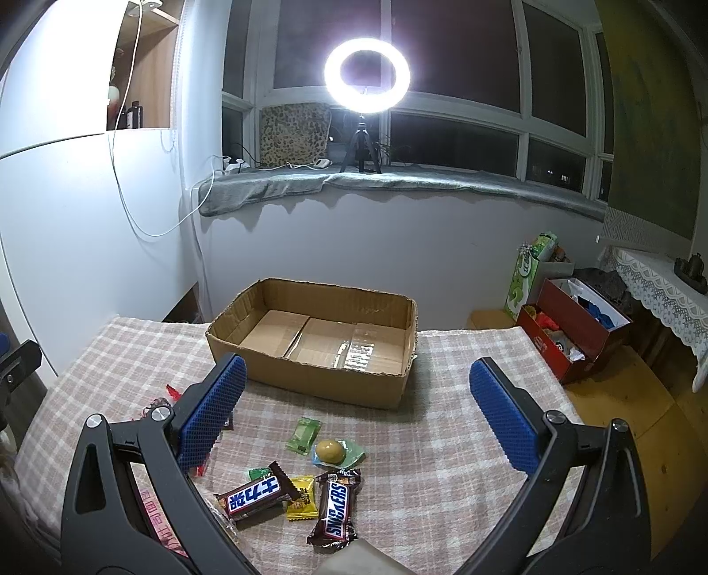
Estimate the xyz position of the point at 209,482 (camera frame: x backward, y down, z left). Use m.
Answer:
(-0.186, 0.201, 0.144)

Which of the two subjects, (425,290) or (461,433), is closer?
(461,433)

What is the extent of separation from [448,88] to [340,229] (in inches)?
46.00

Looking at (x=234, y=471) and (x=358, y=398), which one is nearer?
(x=234, y=471)

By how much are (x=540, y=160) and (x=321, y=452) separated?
1.90 m

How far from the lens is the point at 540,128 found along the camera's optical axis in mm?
1229

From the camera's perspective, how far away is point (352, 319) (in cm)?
43.3

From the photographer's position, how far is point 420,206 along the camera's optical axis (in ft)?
2.46

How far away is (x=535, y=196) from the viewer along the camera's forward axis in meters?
0.73

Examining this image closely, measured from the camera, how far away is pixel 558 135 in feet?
4.03

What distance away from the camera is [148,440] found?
4.8 cm

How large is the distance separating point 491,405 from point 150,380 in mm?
414

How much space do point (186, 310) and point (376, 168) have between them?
0.81 metres

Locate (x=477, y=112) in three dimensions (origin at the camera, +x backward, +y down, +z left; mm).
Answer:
(-1235, -959, -706)

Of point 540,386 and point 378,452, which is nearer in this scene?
point 378,452

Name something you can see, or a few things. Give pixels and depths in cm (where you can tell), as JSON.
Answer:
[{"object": "green packet", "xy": [303, 436], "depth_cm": 25.4}, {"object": "checked tablecloth", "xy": [443, 442], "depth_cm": 24.4}, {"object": "yellow candy", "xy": [302, 498], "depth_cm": 18.2}, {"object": "round jelly cup", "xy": [332, 451], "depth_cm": 22.6}, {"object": "green bag", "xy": [529, 274], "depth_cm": 75.9}, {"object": "ring light", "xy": [367, 75]}]

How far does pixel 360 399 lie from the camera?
0.28 meters

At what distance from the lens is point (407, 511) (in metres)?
0.17
